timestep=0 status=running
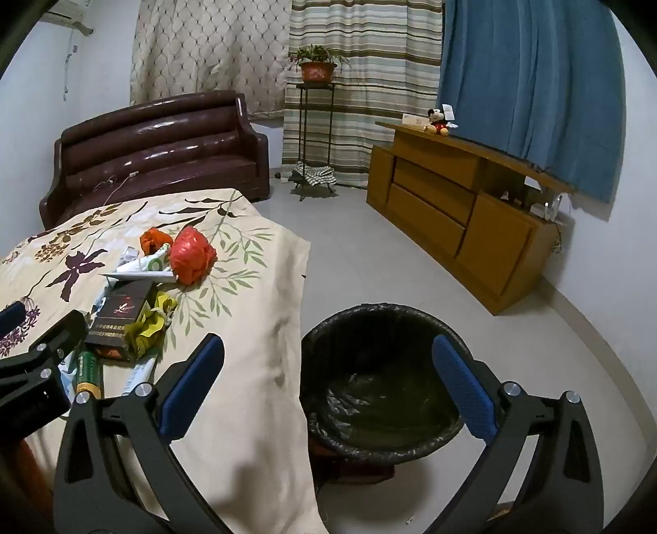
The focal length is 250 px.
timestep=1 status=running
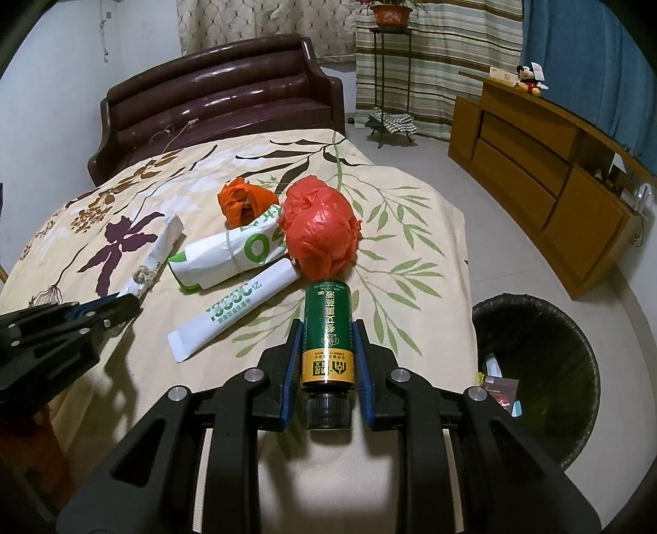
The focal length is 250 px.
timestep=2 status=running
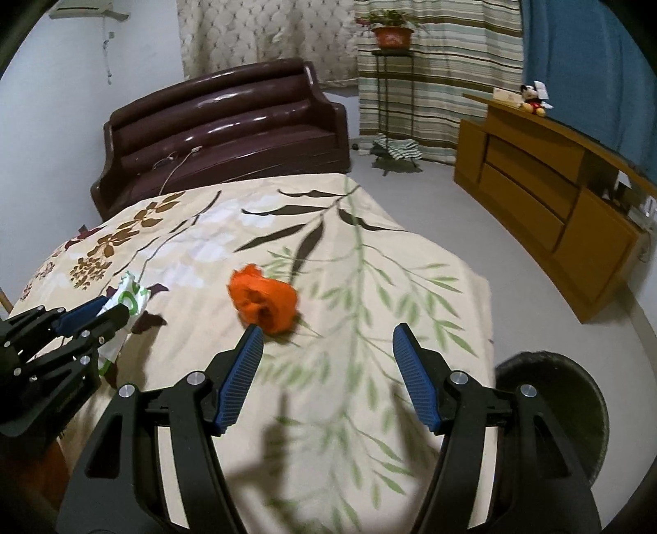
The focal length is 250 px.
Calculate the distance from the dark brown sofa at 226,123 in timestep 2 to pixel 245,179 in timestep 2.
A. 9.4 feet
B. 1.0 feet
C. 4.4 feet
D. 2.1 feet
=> D
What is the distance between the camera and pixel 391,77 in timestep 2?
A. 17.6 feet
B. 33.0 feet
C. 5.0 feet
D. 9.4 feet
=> C
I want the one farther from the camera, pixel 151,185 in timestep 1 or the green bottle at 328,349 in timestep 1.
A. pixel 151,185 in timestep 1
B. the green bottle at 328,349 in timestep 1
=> A
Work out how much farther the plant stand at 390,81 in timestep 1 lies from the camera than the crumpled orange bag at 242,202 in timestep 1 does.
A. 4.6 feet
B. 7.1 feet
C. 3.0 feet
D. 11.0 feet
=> A
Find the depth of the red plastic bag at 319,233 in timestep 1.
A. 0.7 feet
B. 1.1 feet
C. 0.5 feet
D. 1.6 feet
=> C
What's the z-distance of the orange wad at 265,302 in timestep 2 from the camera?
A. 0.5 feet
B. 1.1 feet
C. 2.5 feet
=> A
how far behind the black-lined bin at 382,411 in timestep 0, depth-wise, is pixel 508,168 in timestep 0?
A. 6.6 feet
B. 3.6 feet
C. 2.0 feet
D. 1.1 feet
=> C
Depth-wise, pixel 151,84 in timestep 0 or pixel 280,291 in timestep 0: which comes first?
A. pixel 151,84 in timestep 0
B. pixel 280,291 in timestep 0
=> B
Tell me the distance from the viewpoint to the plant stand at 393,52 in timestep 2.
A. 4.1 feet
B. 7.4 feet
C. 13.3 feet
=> A
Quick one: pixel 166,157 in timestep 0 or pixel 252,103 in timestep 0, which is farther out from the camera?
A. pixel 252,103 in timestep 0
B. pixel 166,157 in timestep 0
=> A
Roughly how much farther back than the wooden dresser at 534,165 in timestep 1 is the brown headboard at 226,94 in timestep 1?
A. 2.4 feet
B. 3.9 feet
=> A
